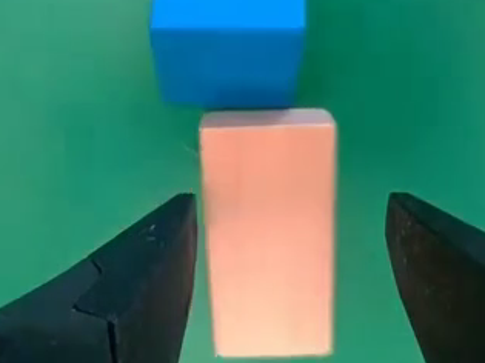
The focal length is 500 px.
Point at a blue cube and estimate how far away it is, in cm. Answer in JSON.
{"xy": [228, 14], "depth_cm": 9.6}
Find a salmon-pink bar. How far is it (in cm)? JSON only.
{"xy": [270, 233], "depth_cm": 11.7}
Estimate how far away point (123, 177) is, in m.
0.132
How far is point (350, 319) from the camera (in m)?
0.149
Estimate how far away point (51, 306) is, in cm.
6.2
